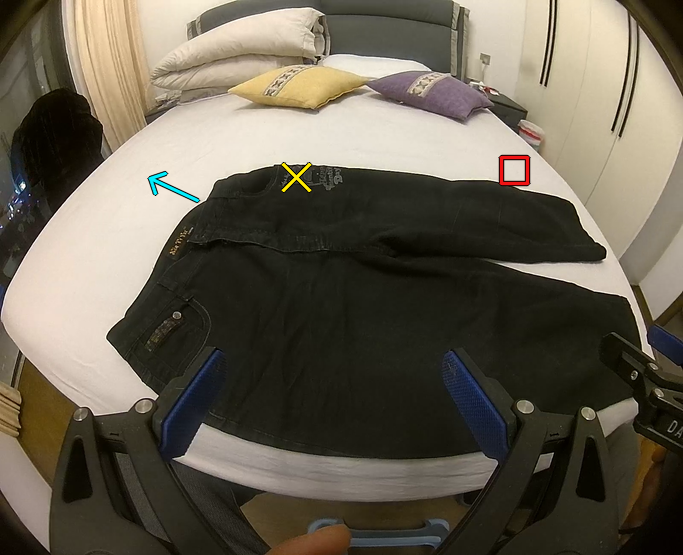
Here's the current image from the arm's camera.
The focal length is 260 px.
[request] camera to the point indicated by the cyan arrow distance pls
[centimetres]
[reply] 57.4 cm
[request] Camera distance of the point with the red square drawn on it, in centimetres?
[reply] 55.5 cm
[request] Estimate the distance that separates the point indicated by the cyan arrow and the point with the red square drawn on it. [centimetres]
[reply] 101.5 cm
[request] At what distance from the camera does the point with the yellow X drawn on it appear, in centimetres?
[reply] 45.8 cm
